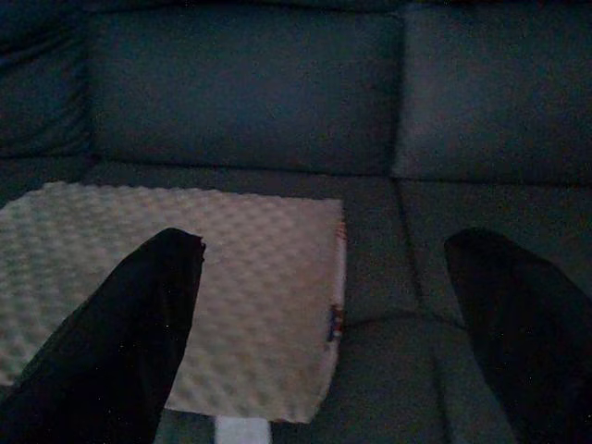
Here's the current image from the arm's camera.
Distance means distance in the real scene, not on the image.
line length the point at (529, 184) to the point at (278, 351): 51.5cm
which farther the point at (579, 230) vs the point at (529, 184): The point at (529, 184)
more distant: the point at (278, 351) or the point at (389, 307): The point at (389, 307)
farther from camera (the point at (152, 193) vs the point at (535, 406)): The point at (152, 193)
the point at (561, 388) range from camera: 6.1cm
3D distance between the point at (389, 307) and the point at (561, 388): 37.4cm
